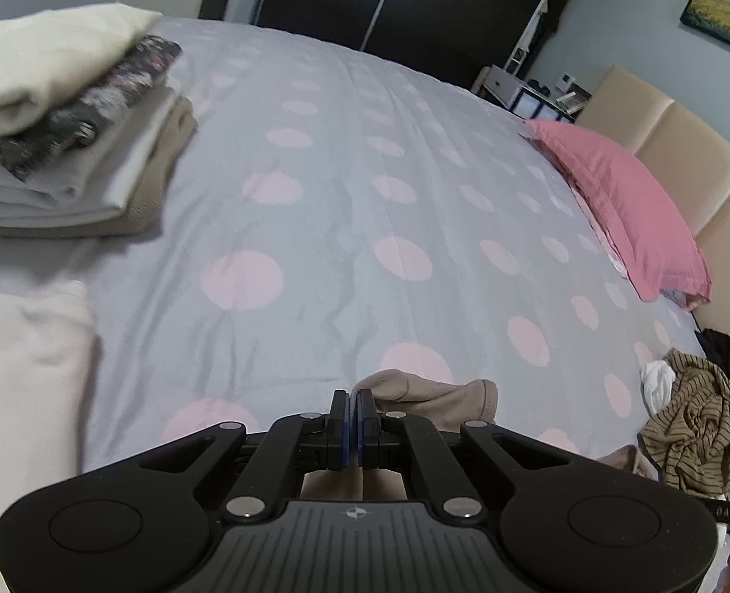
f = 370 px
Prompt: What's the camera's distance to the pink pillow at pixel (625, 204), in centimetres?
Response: Approximately 77.7 cm.

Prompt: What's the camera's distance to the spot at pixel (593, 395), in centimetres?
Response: Approximately 39.2 cm.

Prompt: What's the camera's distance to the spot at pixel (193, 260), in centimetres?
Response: Approximately 30.0 cm.

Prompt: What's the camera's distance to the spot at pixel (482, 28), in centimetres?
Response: Approximately 171.7 cm.

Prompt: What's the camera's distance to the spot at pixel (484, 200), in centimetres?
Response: Approximately 61.2 cm.

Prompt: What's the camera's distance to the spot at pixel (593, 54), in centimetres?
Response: Approximately 138.5 cm.

